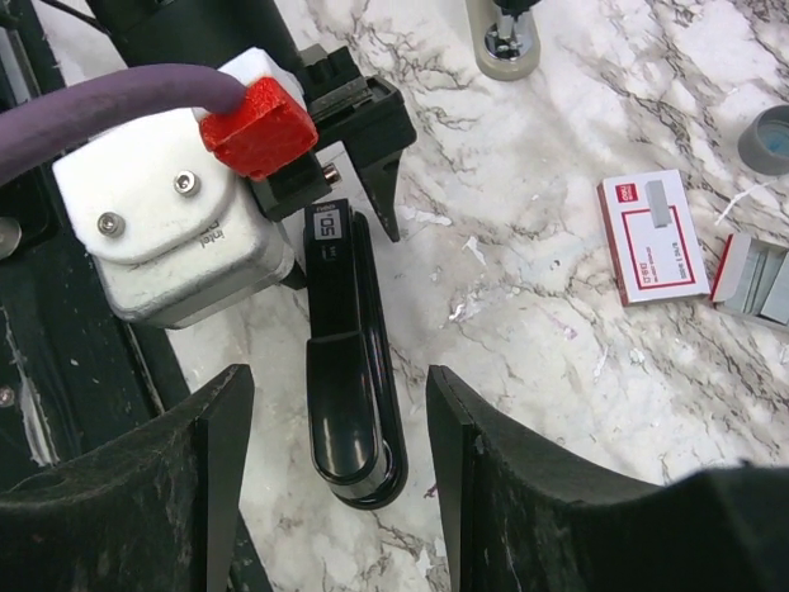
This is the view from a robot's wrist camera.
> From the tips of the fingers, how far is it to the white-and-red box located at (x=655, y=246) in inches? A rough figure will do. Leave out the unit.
8
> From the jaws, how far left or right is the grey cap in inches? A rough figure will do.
9 right
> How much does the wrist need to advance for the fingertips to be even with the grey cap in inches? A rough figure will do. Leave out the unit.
6
